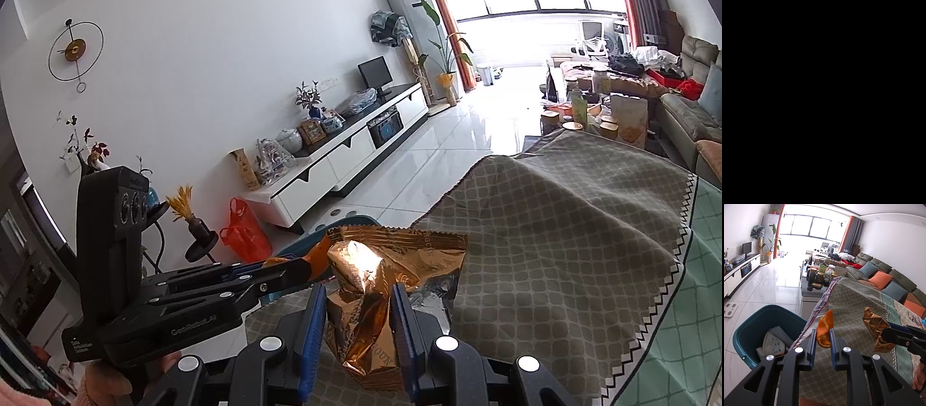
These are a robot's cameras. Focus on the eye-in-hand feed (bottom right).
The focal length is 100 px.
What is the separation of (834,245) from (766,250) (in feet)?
10.248

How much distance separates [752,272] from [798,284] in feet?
4.230

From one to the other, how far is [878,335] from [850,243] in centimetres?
393.3

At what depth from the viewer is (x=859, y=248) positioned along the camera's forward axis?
9.924 feet

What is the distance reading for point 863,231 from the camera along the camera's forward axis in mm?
2716

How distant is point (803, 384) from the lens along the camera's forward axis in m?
0.102

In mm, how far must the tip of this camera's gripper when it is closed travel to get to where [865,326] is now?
131

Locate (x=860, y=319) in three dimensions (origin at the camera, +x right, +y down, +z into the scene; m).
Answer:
(0.095, 0.039, 0.240)

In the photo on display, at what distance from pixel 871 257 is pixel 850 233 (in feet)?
5.088

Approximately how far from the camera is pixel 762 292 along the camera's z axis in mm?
1359

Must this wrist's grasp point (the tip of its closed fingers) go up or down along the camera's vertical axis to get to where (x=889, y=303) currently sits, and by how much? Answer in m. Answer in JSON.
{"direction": "up", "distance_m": 0.047}

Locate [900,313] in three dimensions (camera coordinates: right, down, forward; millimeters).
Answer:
(373, 38, 359)

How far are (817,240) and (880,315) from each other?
4949 millimetres

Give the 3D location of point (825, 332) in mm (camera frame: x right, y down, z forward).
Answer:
(1, 36, 121)

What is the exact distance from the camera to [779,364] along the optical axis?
63 mm

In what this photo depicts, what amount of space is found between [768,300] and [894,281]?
2.276 meters

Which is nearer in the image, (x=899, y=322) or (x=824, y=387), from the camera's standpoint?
(x=824, y=387)

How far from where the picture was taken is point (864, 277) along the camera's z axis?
1.926 m

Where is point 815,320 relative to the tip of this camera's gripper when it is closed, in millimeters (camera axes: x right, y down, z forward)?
(-18, -4, 81)

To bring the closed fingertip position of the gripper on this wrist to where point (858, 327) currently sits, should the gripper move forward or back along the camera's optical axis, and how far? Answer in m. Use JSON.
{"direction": "forward", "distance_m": 0.077}

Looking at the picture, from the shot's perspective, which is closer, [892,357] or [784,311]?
[892,357]

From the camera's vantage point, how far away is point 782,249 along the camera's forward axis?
3636 mm

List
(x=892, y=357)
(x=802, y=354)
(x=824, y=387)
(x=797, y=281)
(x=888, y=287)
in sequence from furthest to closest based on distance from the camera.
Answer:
(x=797, y=281), (x=888, y=287), (x=892, y=357), (x=824, y=387), (x=802, y=354)

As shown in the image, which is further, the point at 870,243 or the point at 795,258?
the point at 795,258

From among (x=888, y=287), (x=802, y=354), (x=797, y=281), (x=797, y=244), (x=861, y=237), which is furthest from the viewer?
(x=797, y=244)

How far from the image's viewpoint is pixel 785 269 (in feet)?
7.612

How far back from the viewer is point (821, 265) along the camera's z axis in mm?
1183
